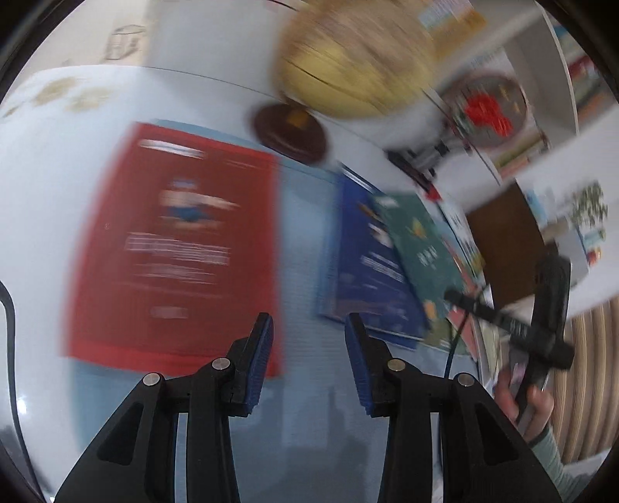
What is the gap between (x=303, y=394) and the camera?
18.3 cm

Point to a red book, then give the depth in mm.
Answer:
(174, 247), 158 mm

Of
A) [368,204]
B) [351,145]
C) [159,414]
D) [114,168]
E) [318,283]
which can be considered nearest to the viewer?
[159,414]

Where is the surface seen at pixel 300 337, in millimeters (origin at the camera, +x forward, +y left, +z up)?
(203, 6, -71)

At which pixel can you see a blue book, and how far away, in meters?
[367,263], 0.274 meters

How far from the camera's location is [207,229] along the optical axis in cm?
17.8

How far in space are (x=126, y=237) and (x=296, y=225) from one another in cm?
16.6

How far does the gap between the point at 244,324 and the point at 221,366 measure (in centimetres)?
9.8

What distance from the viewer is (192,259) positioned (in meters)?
0.163

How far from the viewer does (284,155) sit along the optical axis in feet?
0.937

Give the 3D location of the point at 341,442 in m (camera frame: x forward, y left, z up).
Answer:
(0.178, -0.033, -0.179)

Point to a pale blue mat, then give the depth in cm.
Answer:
(305, 271), 23.2 cm

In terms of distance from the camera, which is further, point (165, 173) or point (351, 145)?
point (351, 145)

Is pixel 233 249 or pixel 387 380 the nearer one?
pixel 387 380

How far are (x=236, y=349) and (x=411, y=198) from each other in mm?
407

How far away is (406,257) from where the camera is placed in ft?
1.033

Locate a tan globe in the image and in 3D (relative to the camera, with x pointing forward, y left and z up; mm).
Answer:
(356, 58), at (154, -44, 179)

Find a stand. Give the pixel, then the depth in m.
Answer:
(293, 134), 0.303 m

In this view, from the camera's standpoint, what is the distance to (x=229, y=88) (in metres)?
0.305

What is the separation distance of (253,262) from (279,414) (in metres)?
0.130

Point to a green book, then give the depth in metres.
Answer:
(421,247), 0.347 metres

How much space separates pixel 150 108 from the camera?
0.216 meters

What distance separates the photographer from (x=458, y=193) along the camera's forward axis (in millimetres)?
617
